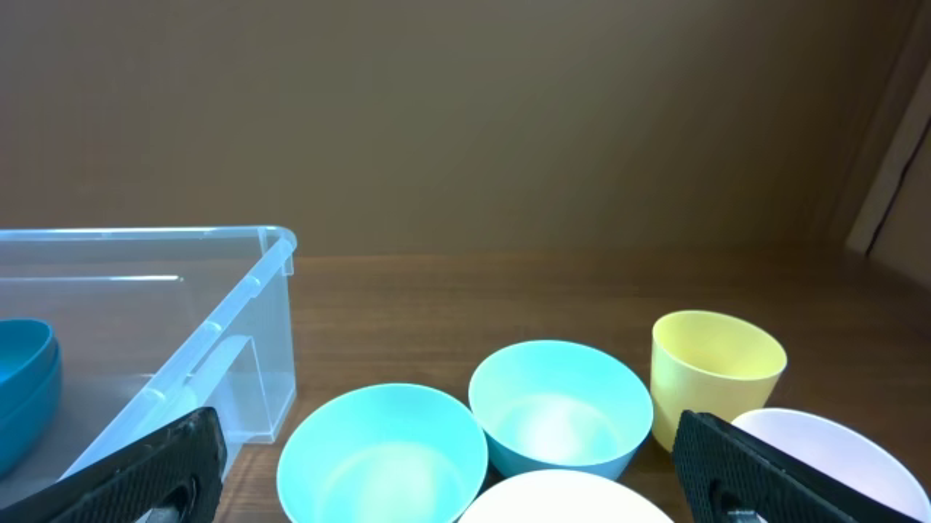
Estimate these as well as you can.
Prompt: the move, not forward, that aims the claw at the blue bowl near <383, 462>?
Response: 5.4 centimetres to the left, 18.5 centimetres down

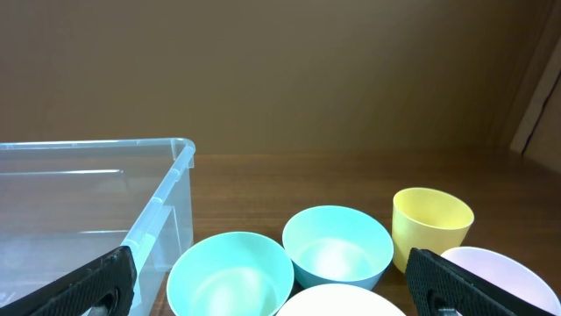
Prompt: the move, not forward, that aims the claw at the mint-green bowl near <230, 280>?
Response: 5.3 centimetres to the left, 18.5 centimetres down

